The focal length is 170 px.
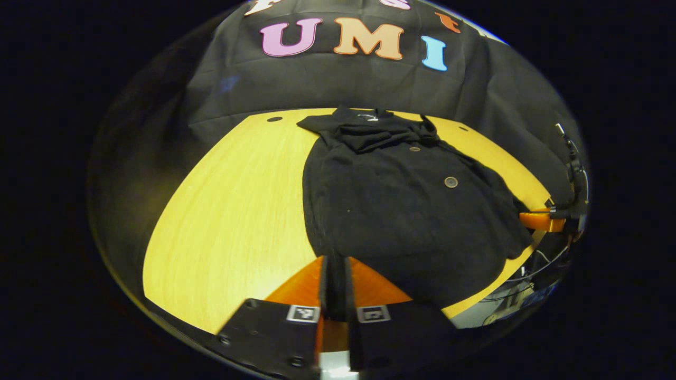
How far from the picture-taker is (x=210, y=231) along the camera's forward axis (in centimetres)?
14.3

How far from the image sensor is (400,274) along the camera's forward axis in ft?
0.38

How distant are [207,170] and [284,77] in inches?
25.36

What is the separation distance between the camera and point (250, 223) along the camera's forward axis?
0.16 m

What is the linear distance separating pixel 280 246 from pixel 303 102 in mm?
764

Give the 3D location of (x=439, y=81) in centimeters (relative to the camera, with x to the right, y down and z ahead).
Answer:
(55.3, -68.6, 57.8)

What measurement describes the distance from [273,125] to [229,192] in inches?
12.39

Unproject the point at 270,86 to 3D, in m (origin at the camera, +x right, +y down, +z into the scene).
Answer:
(-0.318, -0.564, 0.587)

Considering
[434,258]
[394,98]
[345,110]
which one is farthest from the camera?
[394,98]

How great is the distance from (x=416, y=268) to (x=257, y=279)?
0.14 meters

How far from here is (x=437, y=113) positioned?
72.8 centimetres

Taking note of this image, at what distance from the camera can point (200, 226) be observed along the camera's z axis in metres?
0.15

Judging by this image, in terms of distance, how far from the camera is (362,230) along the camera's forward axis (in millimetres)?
153

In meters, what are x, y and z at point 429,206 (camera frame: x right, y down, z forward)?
(0.106, 0.019, 0.173)

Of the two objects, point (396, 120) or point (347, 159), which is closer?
point (347, 159)

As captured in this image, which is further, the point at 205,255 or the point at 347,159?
the point at 347,159

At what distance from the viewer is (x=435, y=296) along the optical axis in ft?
0.31

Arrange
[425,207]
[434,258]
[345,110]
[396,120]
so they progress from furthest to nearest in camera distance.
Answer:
[345,110] → [396,120] → [425,207] → [434,258]

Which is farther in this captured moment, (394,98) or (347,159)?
(394,98)

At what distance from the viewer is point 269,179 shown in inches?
8.74

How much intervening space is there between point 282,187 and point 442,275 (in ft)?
0.69

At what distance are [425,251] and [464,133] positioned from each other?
0.67 meters

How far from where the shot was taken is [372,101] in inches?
27.29
